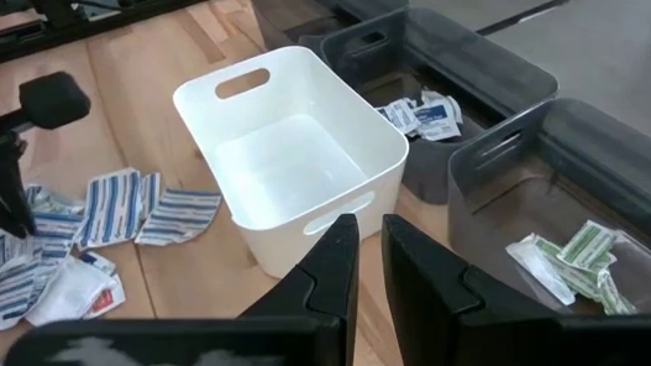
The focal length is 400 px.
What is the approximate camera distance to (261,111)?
424 millimetres

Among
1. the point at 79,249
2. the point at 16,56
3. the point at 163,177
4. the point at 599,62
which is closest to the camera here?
the point at 79,249

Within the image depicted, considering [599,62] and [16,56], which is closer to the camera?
[16,56]

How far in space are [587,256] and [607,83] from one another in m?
1.998

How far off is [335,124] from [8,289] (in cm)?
30.9

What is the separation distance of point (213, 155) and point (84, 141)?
16.5 centimetres

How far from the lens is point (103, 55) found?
0.584 metres

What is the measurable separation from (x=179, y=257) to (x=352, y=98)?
0.649 ft

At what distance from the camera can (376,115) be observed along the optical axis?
0.316 metres

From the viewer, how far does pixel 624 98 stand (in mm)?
1759

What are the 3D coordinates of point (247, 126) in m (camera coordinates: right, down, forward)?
(-0.082, -0.060, 0.427)

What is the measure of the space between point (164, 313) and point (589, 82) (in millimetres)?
2159

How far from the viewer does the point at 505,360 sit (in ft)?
0.148

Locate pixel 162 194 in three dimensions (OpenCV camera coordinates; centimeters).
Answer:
(-15.5, 1.1, 38.8)

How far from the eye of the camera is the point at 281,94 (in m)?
0.422

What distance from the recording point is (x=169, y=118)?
47.2cm

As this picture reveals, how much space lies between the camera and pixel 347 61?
431mm

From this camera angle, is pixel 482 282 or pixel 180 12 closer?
pixel 482 282

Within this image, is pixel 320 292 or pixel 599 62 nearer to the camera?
pixel 320 292

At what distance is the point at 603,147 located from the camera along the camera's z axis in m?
0.299

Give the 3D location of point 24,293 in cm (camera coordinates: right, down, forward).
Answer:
(-23.5, 8.6, 32.1)

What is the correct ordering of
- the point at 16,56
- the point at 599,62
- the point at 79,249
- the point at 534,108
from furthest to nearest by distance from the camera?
the point at 599,62, the point at 16,56, the point at 79,249, the point at 534,108

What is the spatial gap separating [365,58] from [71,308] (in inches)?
14.10
